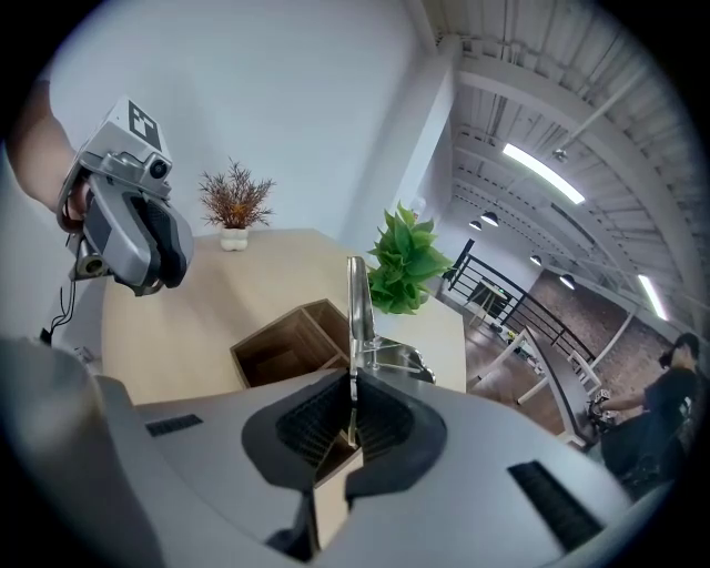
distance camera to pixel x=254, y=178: 23.0 inches.
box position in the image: x=292, y=344
